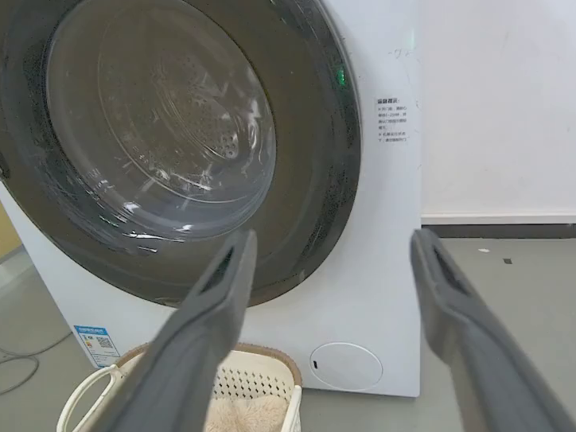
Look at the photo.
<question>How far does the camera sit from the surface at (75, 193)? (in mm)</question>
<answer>558 mm</answer>
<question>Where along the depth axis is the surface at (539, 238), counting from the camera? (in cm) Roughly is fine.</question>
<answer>94 cm</answer>
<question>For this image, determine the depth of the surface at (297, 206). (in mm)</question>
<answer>452 mm</answer>
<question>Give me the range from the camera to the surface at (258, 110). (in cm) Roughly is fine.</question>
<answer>48 cm</answer>
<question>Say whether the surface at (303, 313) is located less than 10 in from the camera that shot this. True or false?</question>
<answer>false</answer>
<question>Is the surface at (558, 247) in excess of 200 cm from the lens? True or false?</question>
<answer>false</answer>
